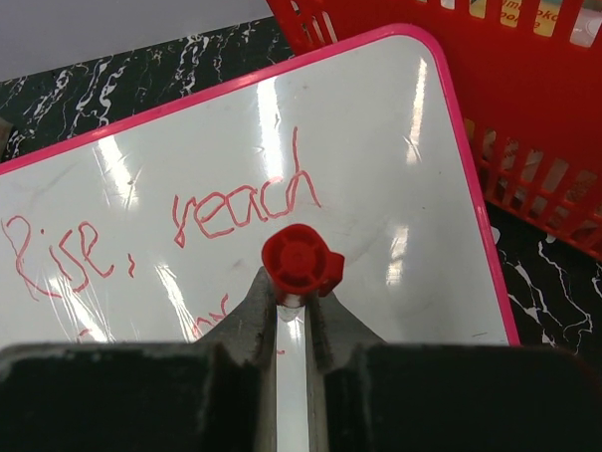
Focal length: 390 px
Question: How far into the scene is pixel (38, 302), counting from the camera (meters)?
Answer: 0.247 meters

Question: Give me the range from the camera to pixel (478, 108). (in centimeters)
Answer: 23.8 centimeters

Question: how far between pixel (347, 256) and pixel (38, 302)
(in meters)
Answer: 0.200 meters

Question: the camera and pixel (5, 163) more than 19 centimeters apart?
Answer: yes

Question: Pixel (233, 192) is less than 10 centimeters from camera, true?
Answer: no

